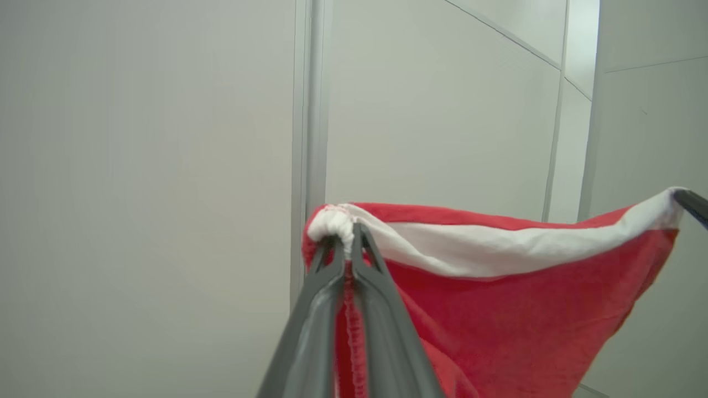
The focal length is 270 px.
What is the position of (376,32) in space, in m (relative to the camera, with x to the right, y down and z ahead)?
(0.043, -0.290, 0.493)

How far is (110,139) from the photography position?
32.0cm

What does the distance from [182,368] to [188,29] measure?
18.87 inches

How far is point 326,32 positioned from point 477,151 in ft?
1.636

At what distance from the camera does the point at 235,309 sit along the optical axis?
444 mm

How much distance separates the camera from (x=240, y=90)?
389 mm

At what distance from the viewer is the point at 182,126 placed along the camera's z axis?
14.18 inches

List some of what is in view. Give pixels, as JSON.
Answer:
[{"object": "garment", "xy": [497, 309]}]

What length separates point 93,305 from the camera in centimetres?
33.3

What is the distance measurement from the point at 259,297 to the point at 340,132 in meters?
0.318

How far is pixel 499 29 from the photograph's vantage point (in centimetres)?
69.6

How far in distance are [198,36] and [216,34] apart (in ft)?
0.075

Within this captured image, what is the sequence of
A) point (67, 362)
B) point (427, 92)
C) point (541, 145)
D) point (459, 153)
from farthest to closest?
point (541, 145) → point (459, 153) → point (427, 92) → point (67, 362)

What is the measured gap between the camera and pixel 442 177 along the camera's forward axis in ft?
2.207

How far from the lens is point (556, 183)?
3.209 ft

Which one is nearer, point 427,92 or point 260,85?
point 260,85

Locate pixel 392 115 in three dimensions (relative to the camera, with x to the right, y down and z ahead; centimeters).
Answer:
(8.1, -15.5, 55.6)

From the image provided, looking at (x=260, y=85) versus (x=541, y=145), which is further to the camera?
(x=541, y=145)
